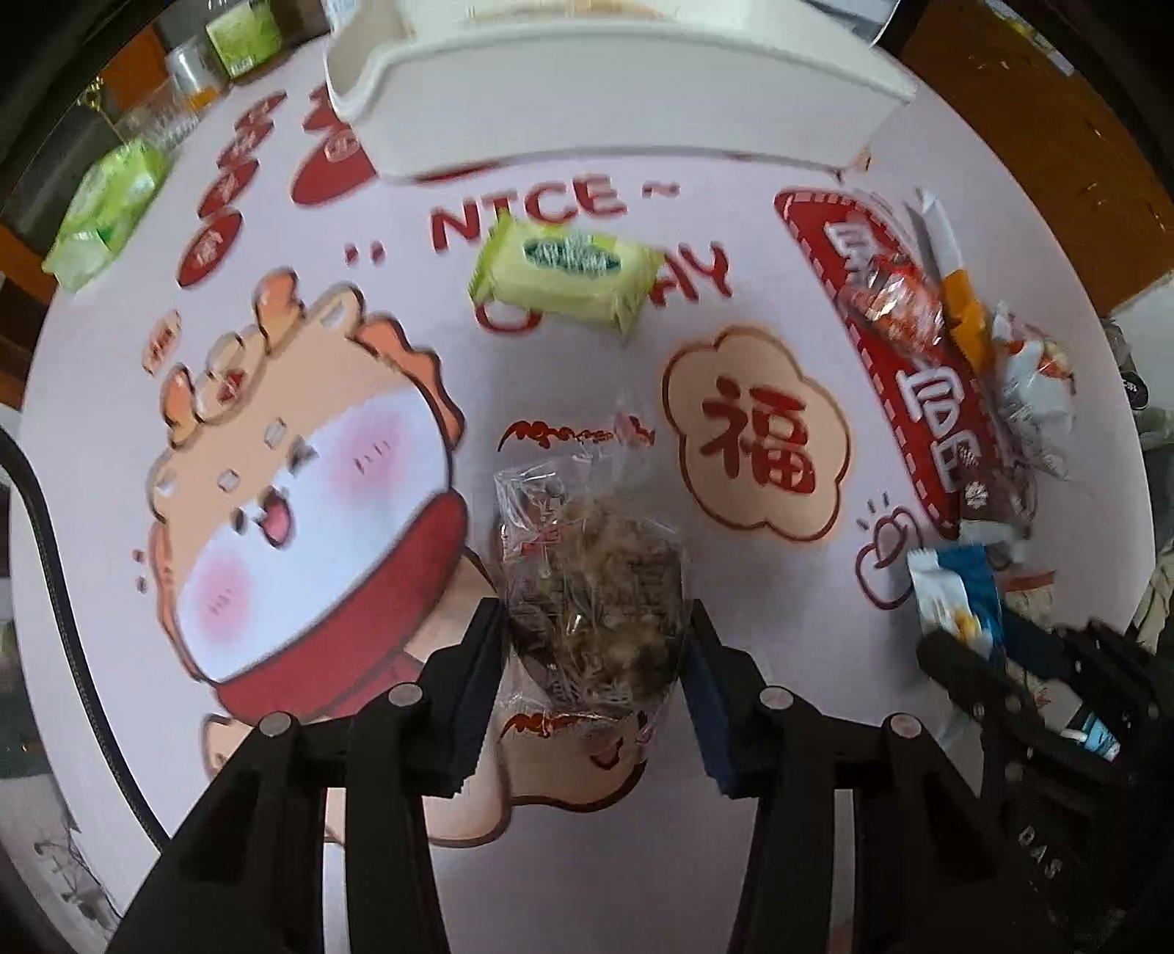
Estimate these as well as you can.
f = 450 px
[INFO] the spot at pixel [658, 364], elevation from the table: 0.0 cm
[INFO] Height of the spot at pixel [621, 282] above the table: 1.7 cm
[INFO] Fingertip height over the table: 2.3 cm
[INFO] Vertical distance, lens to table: 15.8 cm
